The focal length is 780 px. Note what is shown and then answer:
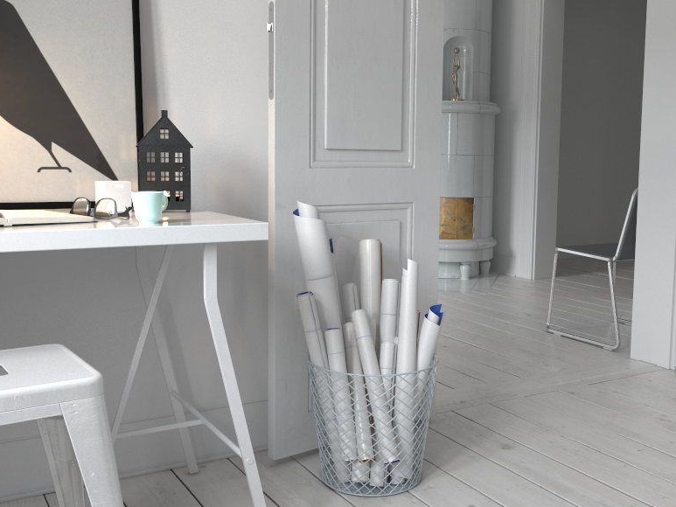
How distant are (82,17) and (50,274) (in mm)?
679

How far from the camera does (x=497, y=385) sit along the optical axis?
10.3ft

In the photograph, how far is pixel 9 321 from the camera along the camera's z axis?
6.79ft

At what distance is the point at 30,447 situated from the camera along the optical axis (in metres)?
2.13

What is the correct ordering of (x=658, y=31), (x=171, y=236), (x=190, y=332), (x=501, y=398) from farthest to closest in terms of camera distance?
(x=658, y=31), (x=501, y=398), (x=190, y=332), (x=171, y=236)

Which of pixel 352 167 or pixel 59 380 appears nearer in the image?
pixel 59 380

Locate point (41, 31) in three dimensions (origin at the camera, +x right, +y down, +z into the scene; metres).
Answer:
(-0.74, -0.56, 1.97)

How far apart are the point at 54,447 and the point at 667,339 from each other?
8.79 feet

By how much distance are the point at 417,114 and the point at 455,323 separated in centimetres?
203

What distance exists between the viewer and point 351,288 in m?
2.33

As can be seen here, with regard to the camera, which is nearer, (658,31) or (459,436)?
(459,436)

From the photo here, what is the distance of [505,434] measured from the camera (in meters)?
2.59

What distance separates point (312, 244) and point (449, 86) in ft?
12.9

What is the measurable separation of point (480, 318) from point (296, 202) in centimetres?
245

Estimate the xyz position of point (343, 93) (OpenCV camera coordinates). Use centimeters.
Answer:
(2, -48, 233)

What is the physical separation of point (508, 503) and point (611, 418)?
0.86m

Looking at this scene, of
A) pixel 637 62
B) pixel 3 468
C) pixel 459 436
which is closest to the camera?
pixel 3 468

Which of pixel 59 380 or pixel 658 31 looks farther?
pixel 658 31

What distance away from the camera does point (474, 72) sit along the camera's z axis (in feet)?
18.8

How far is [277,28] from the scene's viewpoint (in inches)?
85.2

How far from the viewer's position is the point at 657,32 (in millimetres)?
3341

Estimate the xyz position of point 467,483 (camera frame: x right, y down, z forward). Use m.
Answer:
(0.37, 0.65, 2.20)

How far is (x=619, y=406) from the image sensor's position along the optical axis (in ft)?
9.49
